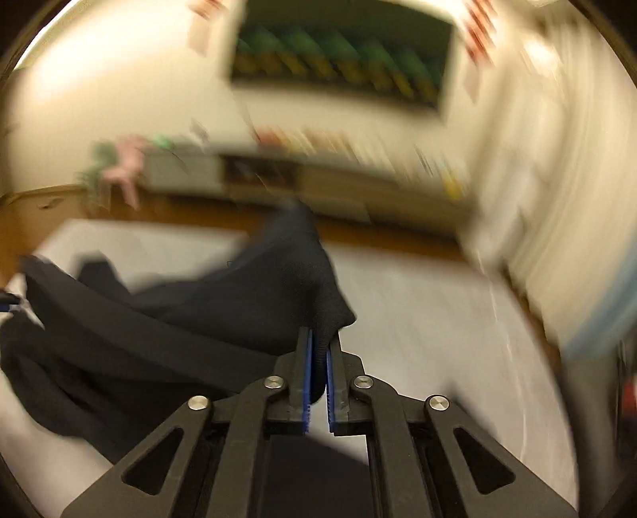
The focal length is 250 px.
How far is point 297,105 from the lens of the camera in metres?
1.404

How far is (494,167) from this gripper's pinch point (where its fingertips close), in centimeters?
188.9

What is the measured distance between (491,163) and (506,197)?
0.267 m

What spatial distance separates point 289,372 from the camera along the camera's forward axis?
0.090 metres

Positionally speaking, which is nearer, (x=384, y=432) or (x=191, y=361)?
(x=384, y=432)

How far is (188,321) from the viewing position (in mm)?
149

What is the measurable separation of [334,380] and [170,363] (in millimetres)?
104

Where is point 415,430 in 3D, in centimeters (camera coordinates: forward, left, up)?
(6.4, -3.2, -5.5)

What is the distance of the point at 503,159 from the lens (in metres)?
1.232

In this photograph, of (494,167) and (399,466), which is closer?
(399,466)

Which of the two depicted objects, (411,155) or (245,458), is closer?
(245,458)

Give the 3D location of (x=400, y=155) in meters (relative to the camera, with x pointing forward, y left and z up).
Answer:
(1.634, -0.614, 0.837)

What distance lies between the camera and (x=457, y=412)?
0.061 meters

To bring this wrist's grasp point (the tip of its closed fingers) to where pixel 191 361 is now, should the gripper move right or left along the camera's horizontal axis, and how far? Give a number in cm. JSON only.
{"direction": "left", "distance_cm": 7.7}

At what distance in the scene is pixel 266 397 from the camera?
7.2 cm

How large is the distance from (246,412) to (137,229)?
1.863ft

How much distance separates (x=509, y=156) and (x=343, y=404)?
190.5 centimetres

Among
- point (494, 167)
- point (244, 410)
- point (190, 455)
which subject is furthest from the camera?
point (494, 167)

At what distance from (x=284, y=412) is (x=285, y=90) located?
1.771 m

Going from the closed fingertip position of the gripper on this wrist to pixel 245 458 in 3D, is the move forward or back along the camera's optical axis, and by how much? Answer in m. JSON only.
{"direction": "back", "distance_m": 0.082}

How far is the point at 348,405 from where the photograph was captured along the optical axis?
0.239 feet

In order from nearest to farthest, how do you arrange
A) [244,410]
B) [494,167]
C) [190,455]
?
[190,455]
[244,410]
[494,167]

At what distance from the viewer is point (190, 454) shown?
45mm

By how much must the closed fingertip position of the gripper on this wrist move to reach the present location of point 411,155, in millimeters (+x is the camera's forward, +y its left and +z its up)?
(1492, -700, 874)

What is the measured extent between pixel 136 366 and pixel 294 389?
130 mm

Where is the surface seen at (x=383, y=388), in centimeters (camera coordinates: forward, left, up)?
(7.7, -2.3, -4.3)

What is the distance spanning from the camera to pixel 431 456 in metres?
0.053
